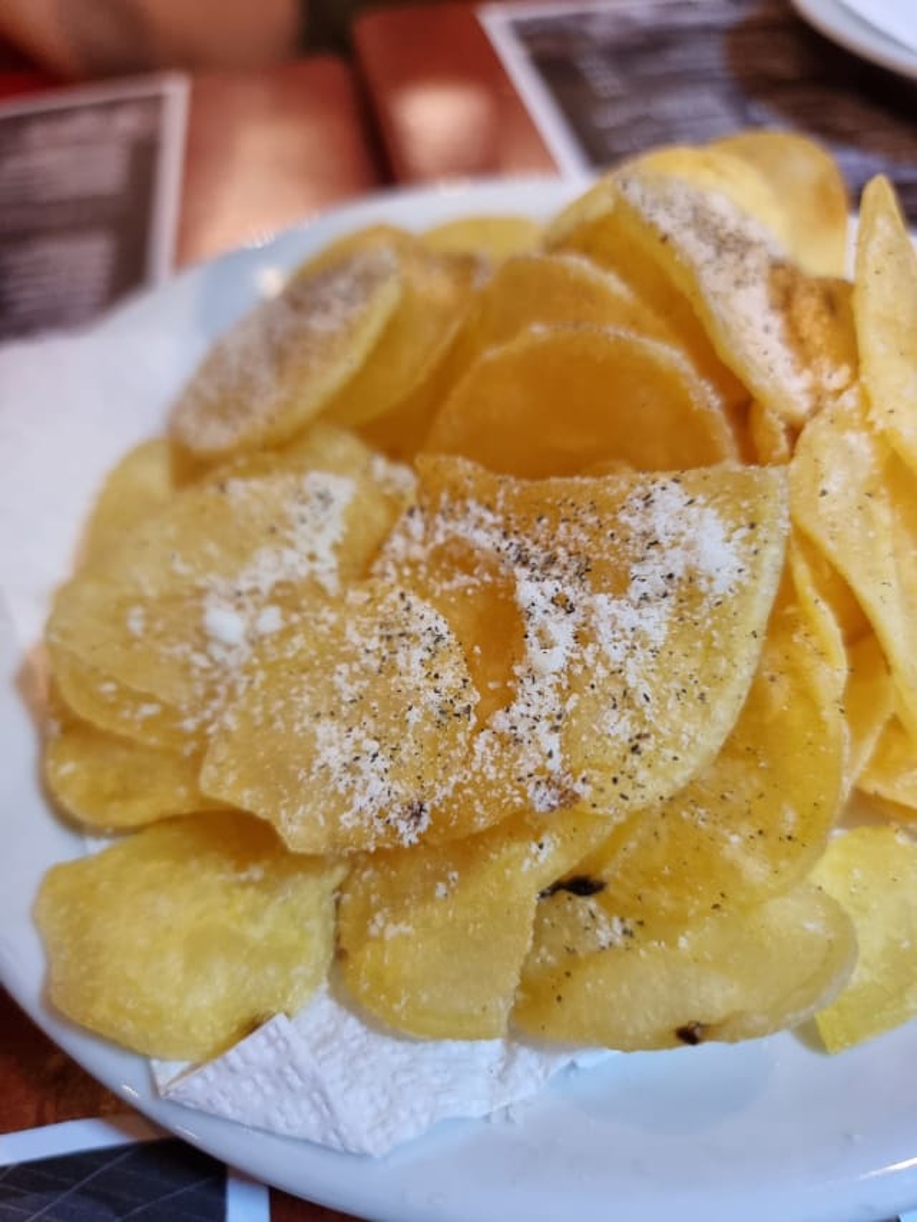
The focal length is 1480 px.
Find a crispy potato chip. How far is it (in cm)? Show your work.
Position in the image: (603, 621)
Edge pixels: (595, 804), (612, 477)
Apparent span = √((612 − 595)² + (804 − 477)²) = 327 px
True span ≈ 4.6 cm
Depth = focal length × true span ÷ apparent span = 1480 × 4.6 ÷ 327 = 20.8 cm
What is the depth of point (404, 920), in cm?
21.0
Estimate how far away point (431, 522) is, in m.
0.23
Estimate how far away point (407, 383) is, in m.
0.26
